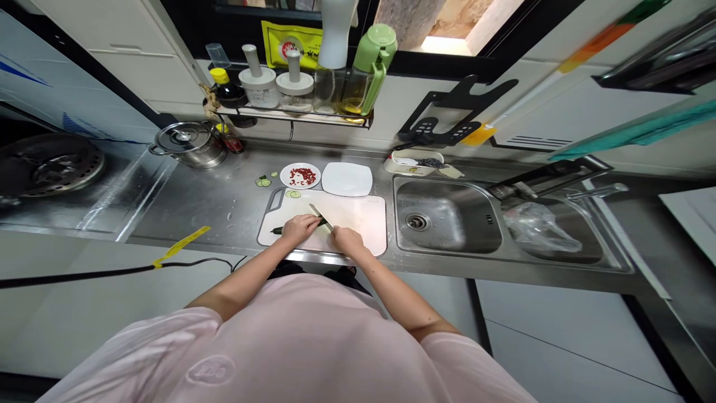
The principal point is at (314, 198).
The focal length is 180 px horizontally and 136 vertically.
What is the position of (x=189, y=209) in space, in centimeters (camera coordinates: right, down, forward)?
(-42.7, 5.2, 60.5)

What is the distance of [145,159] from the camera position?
0.675 metres

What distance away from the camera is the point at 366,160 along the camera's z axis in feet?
2.244

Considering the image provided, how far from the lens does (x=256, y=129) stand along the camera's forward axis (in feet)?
2.089

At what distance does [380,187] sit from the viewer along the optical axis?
655 mm

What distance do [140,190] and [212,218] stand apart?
304 mm

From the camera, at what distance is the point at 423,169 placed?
0.641 m

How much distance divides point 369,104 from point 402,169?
0.389 m

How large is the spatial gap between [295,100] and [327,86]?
3.34 inches

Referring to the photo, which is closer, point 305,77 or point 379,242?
point 305,77

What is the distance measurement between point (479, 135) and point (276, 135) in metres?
0.631

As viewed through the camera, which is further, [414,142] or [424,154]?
[424,154]

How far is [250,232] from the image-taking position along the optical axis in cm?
55.9

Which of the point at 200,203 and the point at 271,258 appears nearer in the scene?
the point at 271,258

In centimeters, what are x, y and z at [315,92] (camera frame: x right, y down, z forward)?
(0.2, -30.6, 39.1)

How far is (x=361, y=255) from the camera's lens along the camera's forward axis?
1.308ft

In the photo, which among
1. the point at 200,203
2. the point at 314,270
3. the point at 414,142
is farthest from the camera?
the point at 314,270

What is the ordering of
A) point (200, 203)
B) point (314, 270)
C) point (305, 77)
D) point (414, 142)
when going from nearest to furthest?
point (305, 77)
point (414, 142)
point (200, 203)
point (314, 270)

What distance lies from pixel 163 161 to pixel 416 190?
1036 millimetres

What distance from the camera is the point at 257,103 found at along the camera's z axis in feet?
1.343

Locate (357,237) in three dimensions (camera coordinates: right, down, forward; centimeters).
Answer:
(10.6, 13.2, 44.5)

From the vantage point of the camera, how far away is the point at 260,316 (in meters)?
0.224

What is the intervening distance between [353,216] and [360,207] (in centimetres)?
4.9
